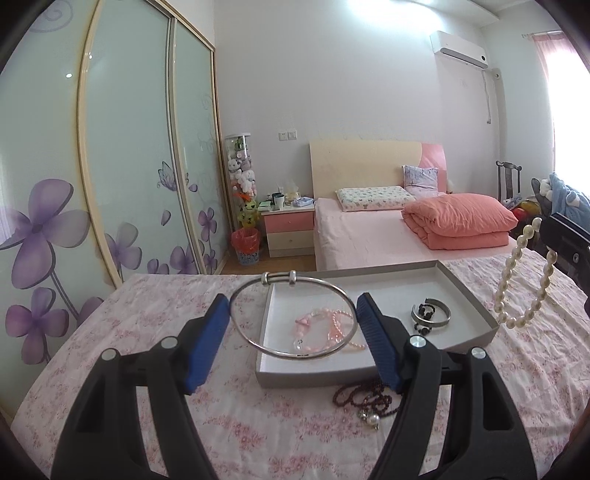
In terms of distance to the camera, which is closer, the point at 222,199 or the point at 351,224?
the point at 351,224

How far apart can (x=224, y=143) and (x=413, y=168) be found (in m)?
1.88

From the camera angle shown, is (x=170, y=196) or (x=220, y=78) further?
(x=220, y=78)

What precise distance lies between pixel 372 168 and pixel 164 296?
2.09m

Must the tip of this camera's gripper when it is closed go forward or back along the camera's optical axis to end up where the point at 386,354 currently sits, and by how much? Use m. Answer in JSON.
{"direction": "back", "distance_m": 0.057}

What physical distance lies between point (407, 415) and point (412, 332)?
0.28m

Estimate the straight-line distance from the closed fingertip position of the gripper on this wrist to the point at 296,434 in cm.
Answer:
15.9

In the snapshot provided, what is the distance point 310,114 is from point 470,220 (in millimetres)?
1678

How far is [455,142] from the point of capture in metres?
1.91

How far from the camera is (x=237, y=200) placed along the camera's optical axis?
207.0 cm

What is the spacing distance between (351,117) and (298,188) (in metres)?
0.90

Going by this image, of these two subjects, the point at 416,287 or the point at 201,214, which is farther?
the point at 201,214

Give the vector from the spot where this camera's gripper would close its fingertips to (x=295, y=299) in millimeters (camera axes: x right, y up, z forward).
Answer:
(3, -63, 243)

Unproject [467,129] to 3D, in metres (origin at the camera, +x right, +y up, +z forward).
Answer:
(2.024, 1.309, 1.828)

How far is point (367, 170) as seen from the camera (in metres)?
2.04

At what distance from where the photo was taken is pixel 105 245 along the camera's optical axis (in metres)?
0.67

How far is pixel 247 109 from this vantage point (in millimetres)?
1925

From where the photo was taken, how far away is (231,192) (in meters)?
2.26

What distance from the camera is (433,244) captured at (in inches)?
42.77

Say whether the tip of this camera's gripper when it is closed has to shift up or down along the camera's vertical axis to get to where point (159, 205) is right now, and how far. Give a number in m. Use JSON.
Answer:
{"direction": "up", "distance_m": 0.242}

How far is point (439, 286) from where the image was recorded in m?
0.35

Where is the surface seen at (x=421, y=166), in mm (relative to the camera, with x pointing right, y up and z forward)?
(1299, 760, 1961)

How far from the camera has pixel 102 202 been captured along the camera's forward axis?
697mm

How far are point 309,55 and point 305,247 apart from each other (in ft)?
6.29

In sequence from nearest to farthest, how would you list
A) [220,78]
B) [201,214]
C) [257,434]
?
[257,434] < [201,214] < [220,78]

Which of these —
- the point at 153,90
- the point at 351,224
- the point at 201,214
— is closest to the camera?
the point at 153,90

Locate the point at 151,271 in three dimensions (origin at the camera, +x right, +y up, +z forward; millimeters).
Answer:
(-770, -162, 1037)
